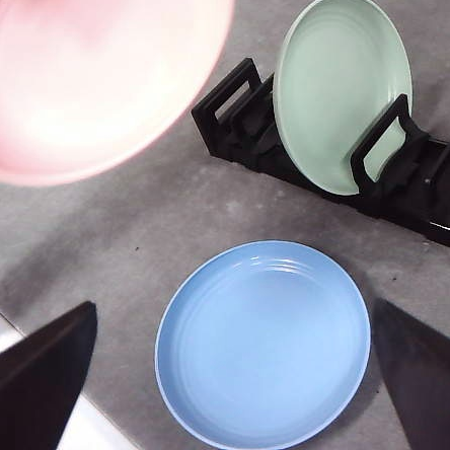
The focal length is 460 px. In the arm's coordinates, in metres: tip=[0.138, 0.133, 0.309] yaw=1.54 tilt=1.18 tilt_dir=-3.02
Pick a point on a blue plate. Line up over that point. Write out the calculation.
Blue plate: at (261, 340)
Going straight down, the gripper lands: below the picture
Error right in the picture ≈ -0.071 m
Error up in the picture ≈ 0.146 m
Picture right, in the arm's axes = (cos(yaw), sin(yaw)) = (cos(1.54), sin(1.54)) = (0.031, 1.000)
Picture up, in the arm's axes = (-sin(yaw), cos(yaw)) = (-1.000, 0.031)
Move = error right * picture right + error up * picture up = -0.071 * (0.031, 1.000) + 0.146 * (-1.000, 0.031) = (-0.148, -0.066) m
Goal = tip + move = (0.138, 0.133) + (-0.148, -0.066) = (-0.010, 0.067) m
Distance to move = sqrt((-0.148)^2 + (-0.066)^2) = 0.162 m
Lined up already (within 0.02 m)? 0.162 >= 0.02, so no
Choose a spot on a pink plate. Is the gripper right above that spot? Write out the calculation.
Pink plate: at (75, 65)
Going straight down, the gripper lands: below the picture
Error right in the picture ≈ -0.124 m
Error up in the picture ≈ 0.230 m
Picture right, in the arm's axes = (cos(yaw), sin(yaw)) = (cos(1.54), sin(1.54)) = (0.031, 1.000)
Picture up, in the arm's axes = (-sin(yaw), cos(yaw)) = (-1.000, 0.031)
Move = error right * picture right + error up * picture up = -0.124 * (0.031, 1.000) + 0.230 * (-1.000, 0.031) = (-0.234, -0.117) m
Goal = tip + move = (0.138, 0.133) + (-0.234, -0.117) = (-0.096, 0.016) m
Distance to move = sqrt((-0.234)^2 + (-0.117)^2) = 0.262 m
Lined up (within 0.02 m)? 0.262 >= 0.02, so no
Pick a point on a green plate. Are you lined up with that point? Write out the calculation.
Green plate: at (343, 85)
Going straight down, the gripper lands: below the picture
Error right in the picture ≈ 0.058 m
Error up in the picture ≈ 0.363 m
Picture right, in the arm's axes = (cos(yaw), sin(yaw)) = (cos(1.54), sin(1.54)) = (0.031, 1.000)
Picture up, in the arm's axes = (-sin(yaw), cos(yaw)) = (-1.000, 0.031)
Move = error right * picture right + error up * picture up = 0.058 * (0.031, 1.000) + 0.363 * (-1.000, 0.031) = (-0.361, 0.069) m
Goal = tip + move = (0.138, 0.133) + (-0.361, 0.069) = (-0.223, 0.202) m
Distance to move = sqrt((-0.361)^2 + 0.069^2) = 0.368 m
Lined up (within 0.02 m)? 0.368 >= 0.02, so no
